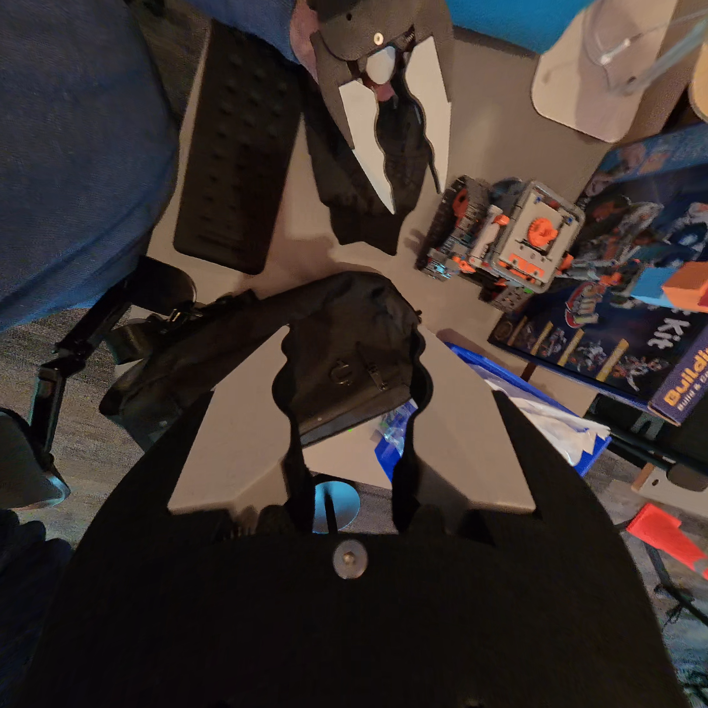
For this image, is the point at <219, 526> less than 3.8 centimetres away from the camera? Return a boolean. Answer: false
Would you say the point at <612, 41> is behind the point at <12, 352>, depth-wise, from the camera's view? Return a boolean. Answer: false
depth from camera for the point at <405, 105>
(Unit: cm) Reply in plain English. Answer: Its depth is about 34.1 centimetres.
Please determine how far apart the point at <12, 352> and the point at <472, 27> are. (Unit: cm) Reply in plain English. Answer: That's roughly 187.9 centimetres.
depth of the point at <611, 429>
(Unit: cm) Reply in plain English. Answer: About 127.2 centimetres.
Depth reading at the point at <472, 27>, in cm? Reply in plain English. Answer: Close to 32.1 centimetres.
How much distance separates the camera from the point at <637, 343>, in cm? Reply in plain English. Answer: The camera is 29.8 centimetres from the point at <637, 343>.
